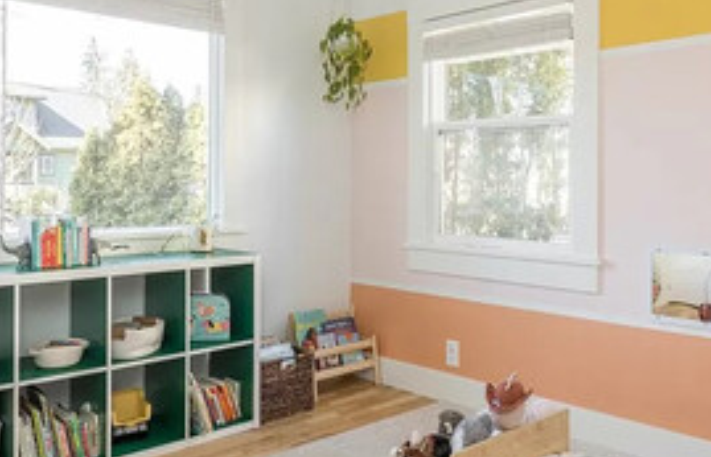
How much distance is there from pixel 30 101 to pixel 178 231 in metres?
0.94

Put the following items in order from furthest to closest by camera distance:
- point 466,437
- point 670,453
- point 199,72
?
point 199,72, point 670,453, point 466,437

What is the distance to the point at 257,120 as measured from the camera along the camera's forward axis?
13.0 feet

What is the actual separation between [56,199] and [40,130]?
32cm

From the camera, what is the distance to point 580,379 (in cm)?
332

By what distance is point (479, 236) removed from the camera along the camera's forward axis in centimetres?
378

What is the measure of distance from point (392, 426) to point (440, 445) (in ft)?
3.44

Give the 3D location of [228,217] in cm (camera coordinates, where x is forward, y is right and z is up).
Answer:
(384, -68, 6)

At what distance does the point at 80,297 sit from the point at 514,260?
2.03 m

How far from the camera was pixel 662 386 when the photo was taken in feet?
9.95

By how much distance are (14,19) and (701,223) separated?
3.02m

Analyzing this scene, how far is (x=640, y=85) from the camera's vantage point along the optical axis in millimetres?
3041

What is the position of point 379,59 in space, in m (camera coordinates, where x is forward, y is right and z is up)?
(4.15, 0.14, 0.98)

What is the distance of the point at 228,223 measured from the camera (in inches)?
151

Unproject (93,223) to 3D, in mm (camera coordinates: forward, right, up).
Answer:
(3408, -1245, 28)

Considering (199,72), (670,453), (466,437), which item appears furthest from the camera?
(199,72)

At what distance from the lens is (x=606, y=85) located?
3156mm

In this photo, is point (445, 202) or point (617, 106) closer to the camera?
point (617, 106)

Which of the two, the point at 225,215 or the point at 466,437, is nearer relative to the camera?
the point at 466,437

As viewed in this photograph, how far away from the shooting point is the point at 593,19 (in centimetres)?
317

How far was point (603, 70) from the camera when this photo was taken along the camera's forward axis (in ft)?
10.4

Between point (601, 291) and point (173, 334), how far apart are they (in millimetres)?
1942

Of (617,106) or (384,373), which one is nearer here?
(617,106)
